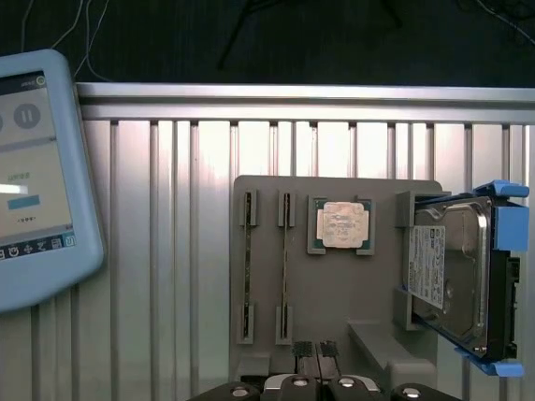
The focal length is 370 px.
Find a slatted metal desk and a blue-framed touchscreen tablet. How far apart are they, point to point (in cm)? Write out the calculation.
Slatted metal desk: at (160, 187), depth ≈ 36.7 cm
Blue-framed touchscreen tablet: at (28, 179), depth ≈ 33.3 cm
Difference in the image plane ≈ 11.0 cm
Depth difference = 36.7 - 33.3 = 3.4 cm
Total distance = sqrt(difference in the image plane^2 + depth difference^2) = sqrt(11.0^2 + 3.4^2) = 11.5 cm
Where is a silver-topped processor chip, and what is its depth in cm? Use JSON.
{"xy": [343, 225], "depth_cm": 35.0}
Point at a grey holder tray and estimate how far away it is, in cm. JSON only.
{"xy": [383, 327], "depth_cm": 36.2}
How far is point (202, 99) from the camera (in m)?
0.368
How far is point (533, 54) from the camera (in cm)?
122.5
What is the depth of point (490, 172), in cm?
37.7
